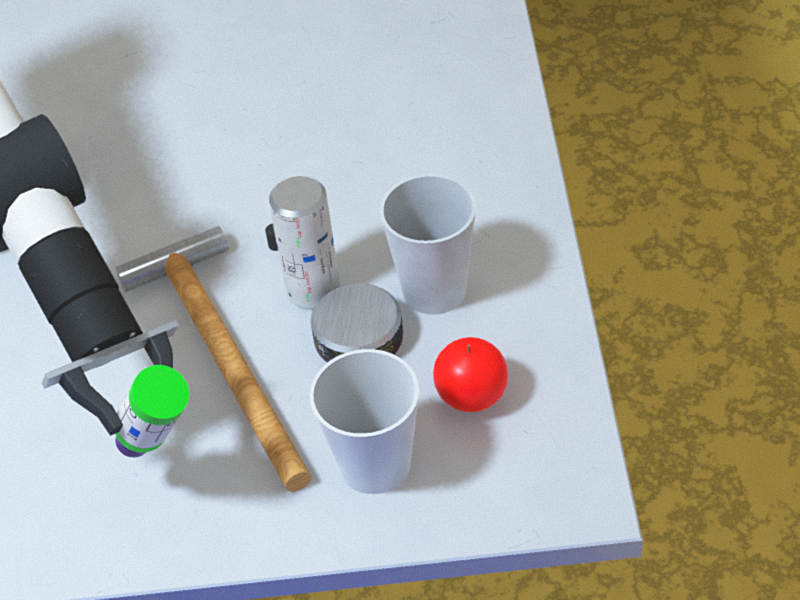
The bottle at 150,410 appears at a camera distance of 4.0ft.
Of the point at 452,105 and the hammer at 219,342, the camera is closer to the hammer at 219,342.
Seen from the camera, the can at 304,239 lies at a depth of 4.6ft.
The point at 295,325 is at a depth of 4.9ft.
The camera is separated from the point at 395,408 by 4.4ft.
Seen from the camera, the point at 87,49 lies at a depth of 5.8ft.
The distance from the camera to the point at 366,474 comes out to 4.3ft.
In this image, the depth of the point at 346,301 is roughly 4.8ft.
